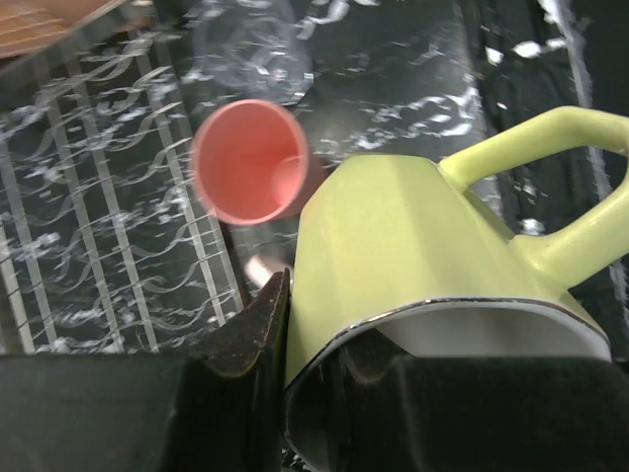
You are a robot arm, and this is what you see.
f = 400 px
Question: Depth-wise, the spot at pixel (319,442) or the spot at pixel (180,65): which comes first? Answer in a sentence.
Answer: It's the spot at pixel (319,442).

Question: Which is farther away in this picture, the spot at pixel (200,31) or the spot at pixel (468,28)? Tell me briefly.
Answer: Probably the spot at pixel (200,31).

Question: Estimate, in the real 3D scene, the distance from the spot at pixel (319,442) to the spot at pixel (157,34). Tell me briefly.
Answer: About 18.5 in apart.

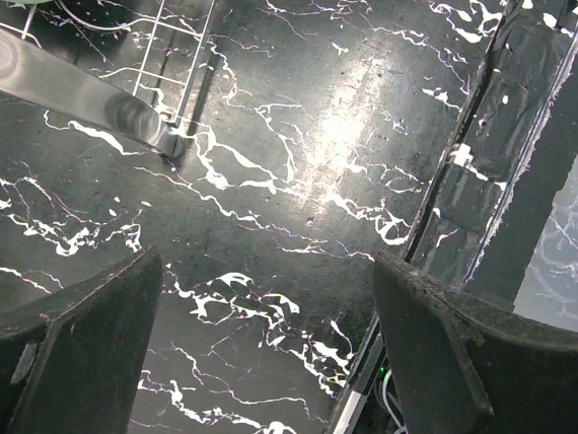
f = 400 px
Question: Depth-wise, the spot at pixel (511,104) or the spot at pixel (98,391): which comes first? Answer in a sentence.
Answer: It's the spot at pixel (98,391).

Question: Which is farther away in this picture, the spot at pixel (99,316) or the spot at pixel (140,261)? Tell me briefly.
Answer: Probably the spot at pixel (140,261).

Question: Estimate, in the real 3D scene, the distance from the spot at pixel (293,363) to the spot at pixel (140,261). Tell me briefly.
Answer: About 10.9 in apart.

